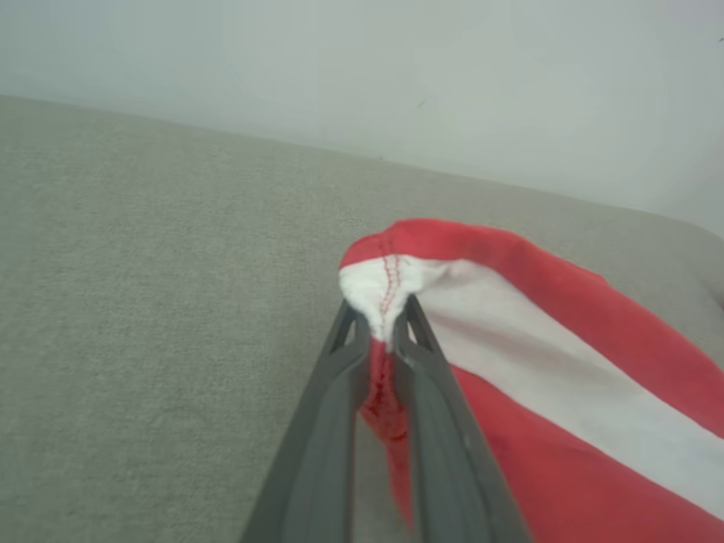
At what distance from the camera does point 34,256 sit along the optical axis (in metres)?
0.194

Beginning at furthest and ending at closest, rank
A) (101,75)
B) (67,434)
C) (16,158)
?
(101,75) > (16,158) > (67,434)

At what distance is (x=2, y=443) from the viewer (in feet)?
0.452

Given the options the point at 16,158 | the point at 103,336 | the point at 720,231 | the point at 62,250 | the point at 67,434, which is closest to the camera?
the point at 67,434

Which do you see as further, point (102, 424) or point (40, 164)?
point (40, 164)

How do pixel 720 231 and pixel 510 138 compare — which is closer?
pixel 510 138

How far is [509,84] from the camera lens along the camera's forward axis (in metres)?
0.508

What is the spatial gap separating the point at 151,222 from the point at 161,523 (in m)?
0.169

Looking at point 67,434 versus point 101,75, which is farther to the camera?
point 101,75

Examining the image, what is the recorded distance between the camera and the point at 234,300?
8.10 inches

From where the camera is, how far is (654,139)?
595 millimetres

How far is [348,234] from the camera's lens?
0.268m

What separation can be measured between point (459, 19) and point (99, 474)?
1.788 feet

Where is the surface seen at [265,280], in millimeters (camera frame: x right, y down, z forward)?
(-57, 6, 220)

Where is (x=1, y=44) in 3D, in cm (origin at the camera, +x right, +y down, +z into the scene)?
(-41.9, -26.4, 40.7)

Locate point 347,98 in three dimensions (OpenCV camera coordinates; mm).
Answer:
(-18, -235, 501)

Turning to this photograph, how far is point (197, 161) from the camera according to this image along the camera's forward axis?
288 mm

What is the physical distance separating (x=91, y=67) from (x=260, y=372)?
48.0 centimetres

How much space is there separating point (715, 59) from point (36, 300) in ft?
2.695

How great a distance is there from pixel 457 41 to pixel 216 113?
327 millimetres

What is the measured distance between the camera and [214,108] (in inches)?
19.30

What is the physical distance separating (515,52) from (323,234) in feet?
1.349

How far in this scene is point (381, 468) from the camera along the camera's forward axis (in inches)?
6.59
